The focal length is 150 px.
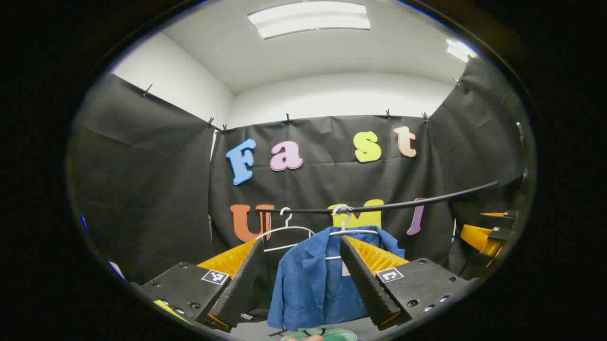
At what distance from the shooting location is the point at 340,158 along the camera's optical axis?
2.914 ft

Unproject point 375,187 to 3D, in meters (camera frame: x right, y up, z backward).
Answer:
(0.427, -0.087, -0.812)

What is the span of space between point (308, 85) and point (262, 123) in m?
1.52

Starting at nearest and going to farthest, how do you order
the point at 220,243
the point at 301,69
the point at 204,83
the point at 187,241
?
the point at 187,241 → the point at 220,243 → the point at 204,83 → the point at 301,69

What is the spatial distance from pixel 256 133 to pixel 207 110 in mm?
1348

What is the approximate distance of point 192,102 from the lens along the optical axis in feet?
4.42

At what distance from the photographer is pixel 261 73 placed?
1.86 metres

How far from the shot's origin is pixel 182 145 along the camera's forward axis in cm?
73.4

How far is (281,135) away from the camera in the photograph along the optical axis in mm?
995

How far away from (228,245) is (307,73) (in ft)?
8.97

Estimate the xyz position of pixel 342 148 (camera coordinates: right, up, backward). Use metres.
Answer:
(0.244, 0.182, -0.907)

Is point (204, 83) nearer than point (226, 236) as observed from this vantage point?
No

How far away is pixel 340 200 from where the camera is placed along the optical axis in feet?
2.65

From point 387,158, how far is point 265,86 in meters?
2.36

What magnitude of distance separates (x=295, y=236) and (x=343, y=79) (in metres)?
2.40

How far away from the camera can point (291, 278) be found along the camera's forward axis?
0.33 m

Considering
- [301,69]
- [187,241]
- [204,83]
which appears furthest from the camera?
[301,69]

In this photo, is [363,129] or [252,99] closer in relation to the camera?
[363,129]

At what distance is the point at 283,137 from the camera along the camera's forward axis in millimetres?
985

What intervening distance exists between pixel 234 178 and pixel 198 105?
5.014 ft

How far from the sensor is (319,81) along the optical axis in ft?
6.41

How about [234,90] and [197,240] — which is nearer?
[197,240]

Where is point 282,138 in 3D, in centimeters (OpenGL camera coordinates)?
(-13.7, 27.2, -98.4)
